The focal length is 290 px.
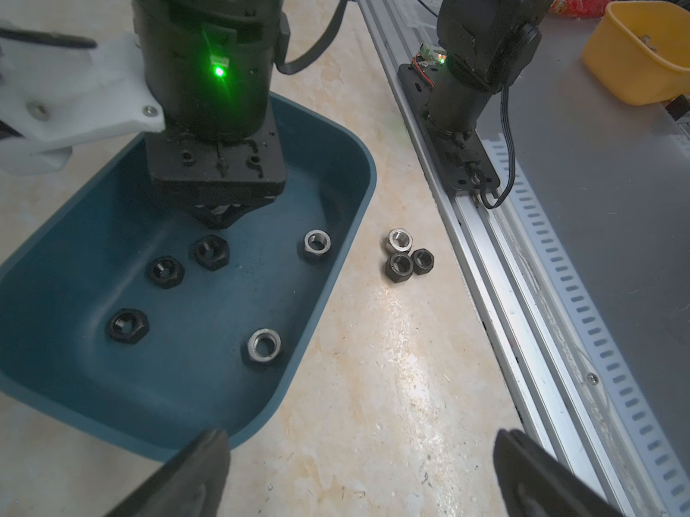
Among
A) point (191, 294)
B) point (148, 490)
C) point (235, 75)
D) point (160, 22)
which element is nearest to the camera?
point (148, 490)

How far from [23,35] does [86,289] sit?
0.140m

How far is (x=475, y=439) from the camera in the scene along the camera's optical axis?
219mm

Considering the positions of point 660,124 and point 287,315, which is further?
point 660,124

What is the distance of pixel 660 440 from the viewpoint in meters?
0.242

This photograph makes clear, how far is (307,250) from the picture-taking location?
0.831ft

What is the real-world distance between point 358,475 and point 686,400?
1.079 feet

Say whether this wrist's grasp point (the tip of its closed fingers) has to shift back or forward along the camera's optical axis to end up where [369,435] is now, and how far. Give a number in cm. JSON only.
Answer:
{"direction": "forward", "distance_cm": 11.5}

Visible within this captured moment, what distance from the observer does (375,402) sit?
21.8 cm

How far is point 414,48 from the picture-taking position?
0.432 meters

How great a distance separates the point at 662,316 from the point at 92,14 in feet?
2.289

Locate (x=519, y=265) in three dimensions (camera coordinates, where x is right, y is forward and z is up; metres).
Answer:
(0.182, 0.298, -0.007)

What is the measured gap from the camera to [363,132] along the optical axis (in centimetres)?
34.3

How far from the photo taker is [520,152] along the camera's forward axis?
37.7 centimetres

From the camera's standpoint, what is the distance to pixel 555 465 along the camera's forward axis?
72 mm

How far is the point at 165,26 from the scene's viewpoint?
4.60 inches

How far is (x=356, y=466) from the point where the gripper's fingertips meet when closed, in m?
0.133

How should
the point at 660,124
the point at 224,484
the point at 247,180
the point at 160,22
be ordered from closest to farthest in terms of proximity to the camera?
1. the point at 224,484
2. the point at 160,22
3. the point at 247,180
4. the point at 660,124

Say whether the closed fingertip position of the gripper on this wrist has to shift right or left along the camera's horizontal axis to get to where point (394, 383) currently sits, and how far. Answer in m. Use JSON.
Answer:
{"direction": "right", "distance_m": 0.037}

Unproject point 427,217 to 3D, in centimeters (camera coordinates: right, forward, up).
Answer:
(8.7, 30.6, 3.9)

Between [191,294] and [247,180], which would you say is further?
[191,294]

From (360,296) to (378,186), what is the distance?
12.1 cm

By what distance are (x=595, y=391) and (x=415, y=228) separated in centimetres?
21.4

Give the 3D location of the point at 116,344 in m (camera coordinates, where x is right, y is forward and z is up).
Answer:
(-0.160, 0.205, -0.057)

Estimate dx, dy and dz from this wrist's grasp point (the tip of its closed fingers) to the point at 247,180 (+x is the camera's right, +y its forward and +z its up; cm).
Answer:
(-5.6, 7.0, 9.5)

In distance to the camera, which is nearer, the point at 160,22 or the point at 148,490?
the point at 148,490

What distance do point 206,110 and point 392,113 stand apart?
273 mm
